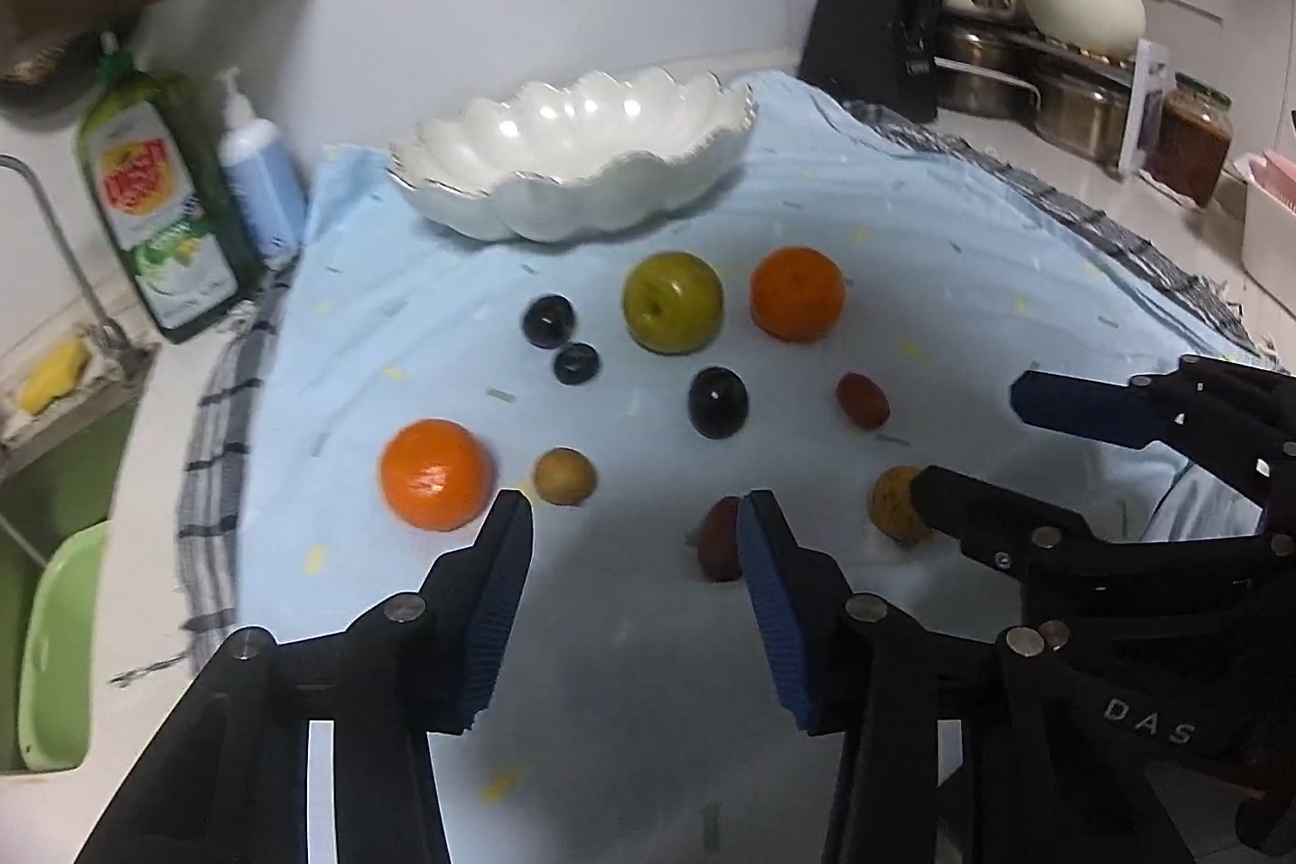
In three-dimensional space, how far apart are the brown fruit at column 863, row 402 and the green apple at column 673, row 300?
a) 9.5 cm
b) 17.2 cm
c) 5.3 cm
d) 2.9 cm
a) 9.5 cm
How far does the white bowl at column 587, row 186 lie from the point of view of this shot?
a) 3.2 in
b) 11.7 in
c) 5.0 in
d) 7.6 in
b) 11.7 in
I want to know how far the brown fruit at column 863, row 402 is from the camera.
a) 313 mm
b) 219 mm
b) 219 mm
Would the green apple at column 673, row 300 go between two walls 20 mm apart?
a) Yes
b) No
b) No
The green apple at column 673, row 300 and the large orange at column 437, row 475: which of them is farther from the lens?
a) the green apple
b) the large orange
a) the green apple
